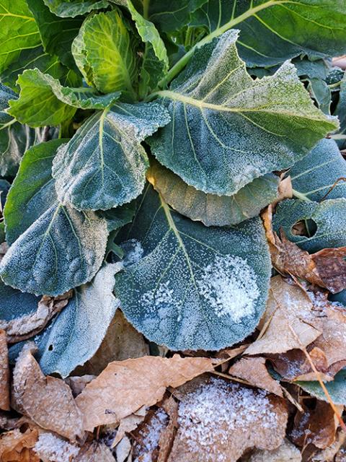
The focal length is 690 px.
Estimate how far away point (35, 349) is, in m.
0.560
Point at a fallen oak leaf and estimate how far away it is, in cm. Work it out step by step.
Pixel: (135, 386)
Edge pixels: (80, 409), (210, 359)
Apparent span = √((210 − 80)² + (409 − 359)²) = 139 px
True span ≈ 10.8 cm
Distance = focal length × true span / apparent span = 690 × 10.8 / 139 = 53.6 cm
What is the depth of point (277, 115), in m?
0.537
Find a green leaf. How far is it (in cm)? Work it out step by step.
Pixel: (234, 121)
Edge pixels: (148, 140), (334, 118)
Apparent span = √((334 − 148)² + (140 − 118)²) = 187 px
True span ≈ 15.1 cm
Distance = focal length × true span / apparent span = 690 × 15.1 / 187 = 55.7 cm
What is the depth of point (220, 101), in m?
0.567
